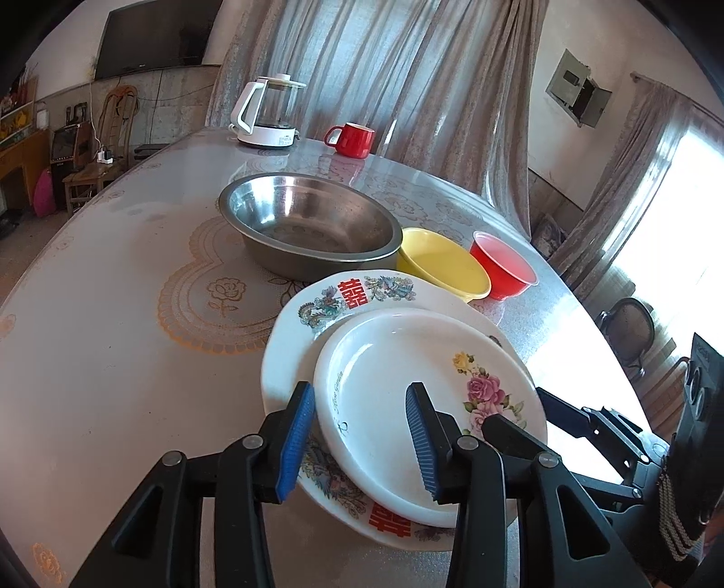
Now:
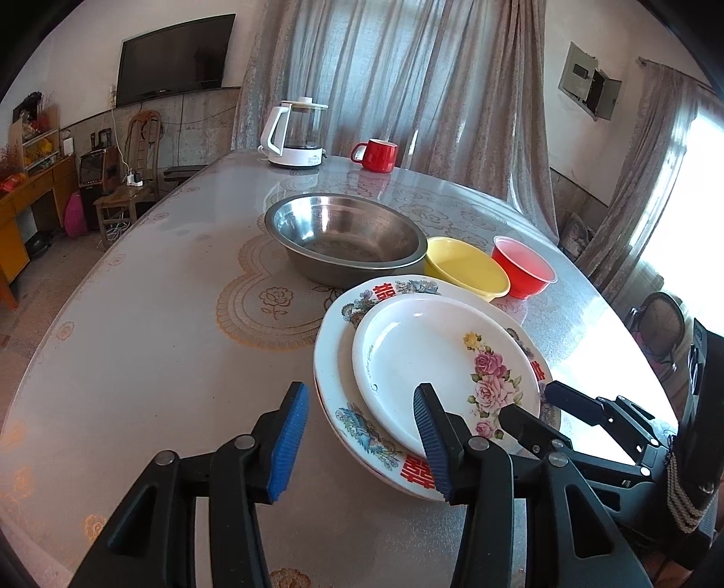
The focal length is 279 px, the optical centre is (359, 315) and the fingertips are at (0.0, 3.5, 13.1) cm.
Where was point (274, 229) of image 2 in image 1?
[229, 211]
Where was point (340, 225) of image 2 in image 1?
[305, 209]
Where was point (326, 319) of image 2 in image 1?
[281, 319]
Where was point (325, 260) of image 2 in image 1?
[285, 249]
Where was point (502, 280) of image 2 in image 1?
[483, 280]
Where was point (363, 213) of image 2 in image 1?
[332, 197]
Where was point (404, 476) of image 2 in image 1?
[373, 524]
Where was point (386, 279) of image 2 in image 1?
[354, 273]
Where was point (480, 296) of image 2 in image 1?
[459, 297]
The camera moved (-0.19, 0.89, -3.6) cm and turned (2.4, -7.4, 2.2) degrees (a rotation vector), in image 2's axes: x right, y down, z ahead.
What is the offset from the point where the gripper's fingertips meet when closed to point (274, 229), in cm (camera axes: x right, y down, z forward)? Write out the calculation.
In image 1: (229, 211)
Lens distortion: too large to triangulate
Depth: about 24.7 cm
Right of the camera: about -8.1 cm
Down from the camera: about -8.2 cm
From the fingertips = (right, down, depth) - fingertips = (-8.1, -8.2, 24.7) - (0.0, 3.5, 13.1) = (-8.1, -11.7, 11.6) cm
Would closing now pinch that exact spot? no
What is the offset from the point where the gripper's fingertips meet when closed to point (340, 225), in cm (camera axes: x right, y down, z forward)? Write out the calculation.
In image 1: (305, 209)
Lens distortion: small
With the camera's turn undone = (305, 209) rotated by (-2.4, 7.4, -2.2) degrees = (339, 225)
Shift in x = 339 - 340 = -1 px, too small to triangulate
Depth: about 33.4 cm
Right of the camera: about -2.4 cm
Down from the camera: about -11.3 cm
From the fingertips = (right, down, depth) - fingertips = (-2.4, -11.3, 33.4) - (0.0, 3.5, 13.1) = (-2.4, -14.8, 20.3) cm
Would closing now pinch that exact spot? no
